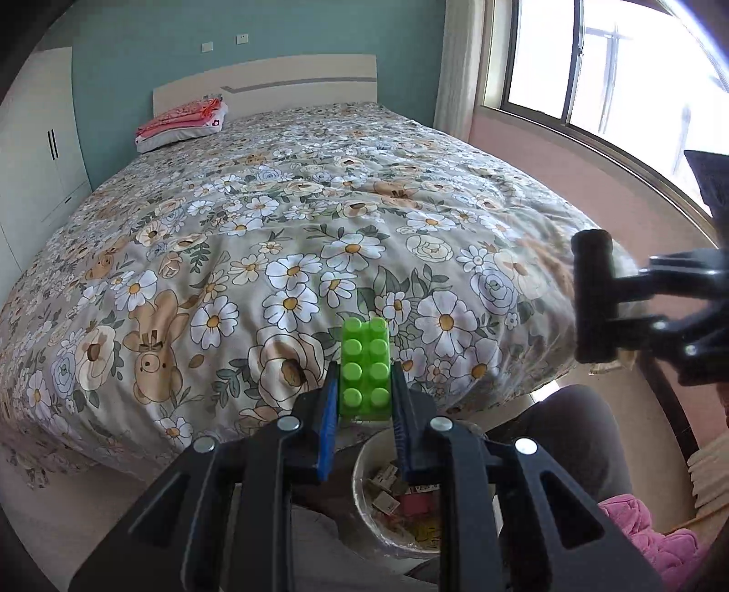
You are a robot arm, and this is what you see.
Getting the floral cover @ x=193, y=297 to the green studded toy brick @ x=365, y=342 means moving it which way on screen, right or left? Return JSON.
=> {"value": "right"}
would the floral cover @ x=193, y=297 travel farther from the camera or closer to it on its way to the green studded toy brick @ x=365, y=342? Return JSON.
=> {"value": "closer"}
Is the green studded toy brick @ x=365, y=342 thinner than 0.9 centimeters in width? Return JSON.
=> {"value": false}
